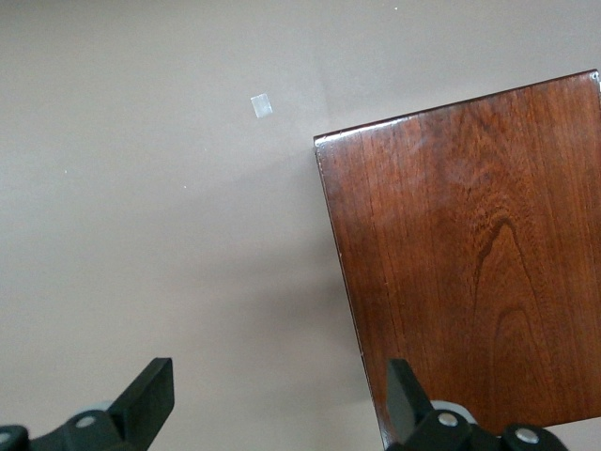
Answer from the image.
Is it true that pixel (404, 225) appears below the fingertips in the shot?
no

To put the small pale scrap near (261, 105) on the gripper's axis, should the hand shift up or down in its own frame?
up

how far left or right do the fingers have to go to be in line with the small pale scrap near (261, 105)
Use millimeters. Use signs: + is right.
-51

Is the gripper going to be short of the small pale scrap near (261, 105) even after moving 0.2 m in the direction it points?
yes

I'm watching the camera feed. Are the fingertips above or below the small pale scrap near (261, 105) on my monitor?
below

